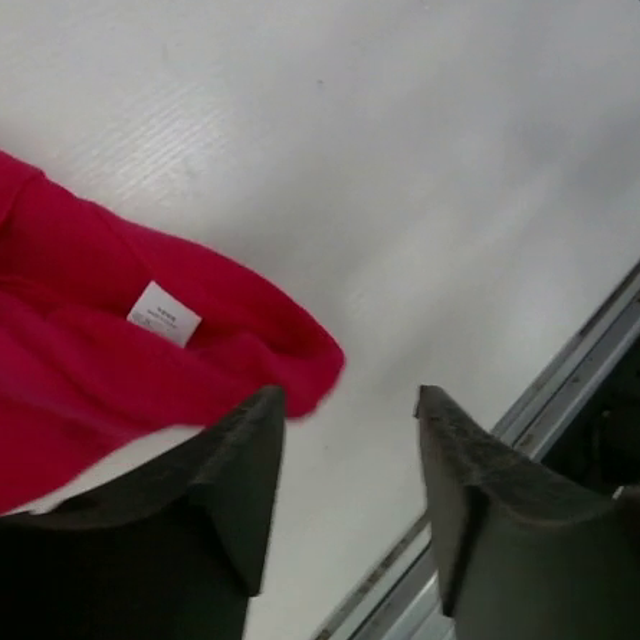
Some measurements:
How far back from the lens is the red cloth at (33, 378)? Approximately 24.3 centimeters
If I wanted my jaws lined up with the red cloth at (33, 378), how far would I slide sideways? 14.2 centimeters to the left
